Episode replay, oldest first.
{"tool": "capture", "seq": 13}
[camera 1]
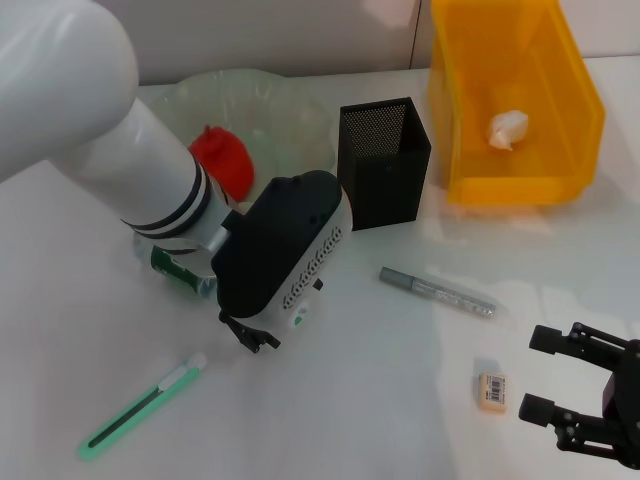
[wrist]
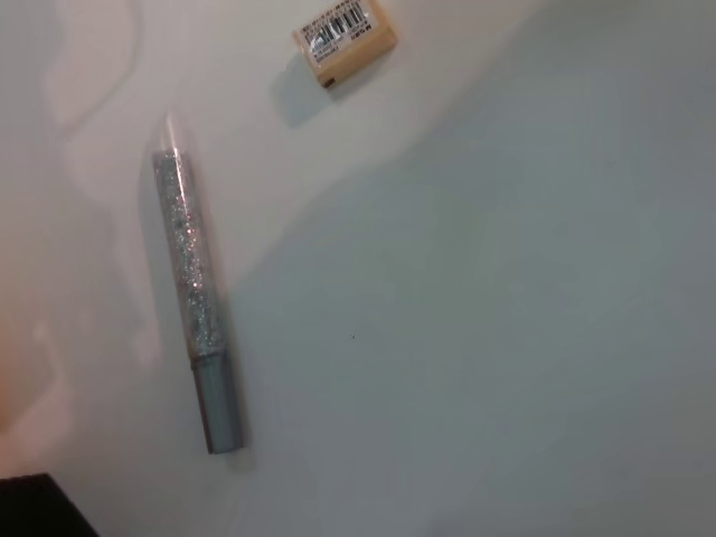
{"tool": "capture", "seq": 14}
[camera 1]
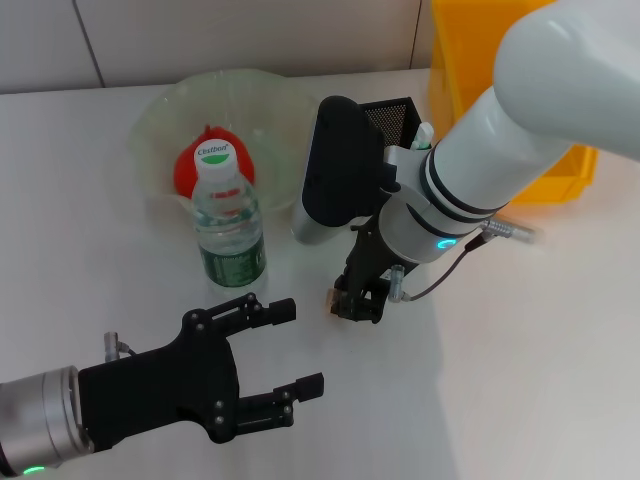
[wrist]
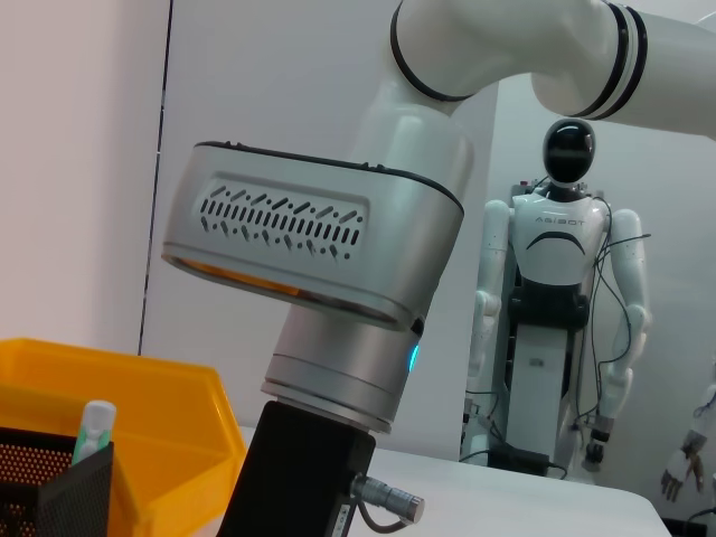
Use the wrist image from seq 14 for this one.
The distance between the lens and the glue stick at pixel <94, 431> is 34 centimeters.
